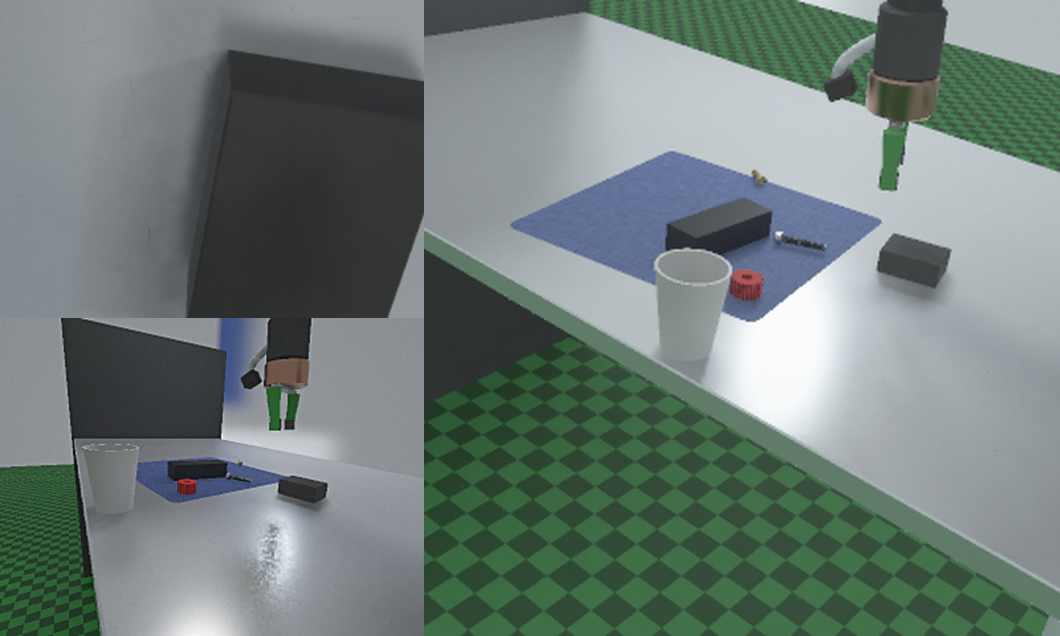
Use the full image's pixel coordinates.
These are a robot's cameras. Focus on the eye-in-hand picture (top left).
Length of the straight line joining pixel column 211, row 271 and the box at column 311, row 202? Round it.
3 centimetres
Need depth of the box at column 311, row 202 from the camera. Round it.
20 centimetres
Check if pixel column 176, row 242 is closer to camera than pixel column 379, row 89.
no
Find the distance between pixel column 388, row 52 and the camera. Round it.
22 centimetres
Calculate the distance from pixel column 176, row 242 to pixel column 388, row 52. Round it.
9 centimetres
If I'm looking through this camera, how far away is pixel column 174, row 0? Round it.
21 centimetres
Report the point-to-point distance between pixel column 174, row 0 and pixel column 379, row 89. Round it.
6 centimetres
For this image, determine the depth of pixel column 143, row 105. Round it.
22 centimetres
